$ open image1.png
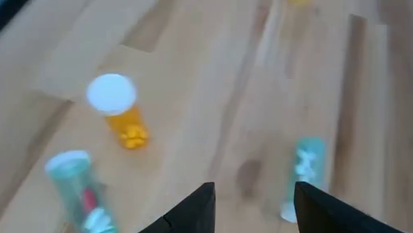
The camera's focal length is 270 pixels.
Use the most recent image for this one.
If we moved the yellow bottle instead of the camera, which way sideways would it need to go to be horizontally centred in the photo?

Right.

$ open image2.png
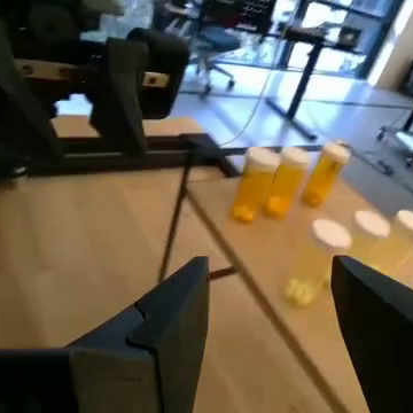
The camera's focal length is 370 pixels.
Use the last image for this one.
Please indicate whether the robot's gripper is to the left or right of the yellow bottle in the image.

Left.

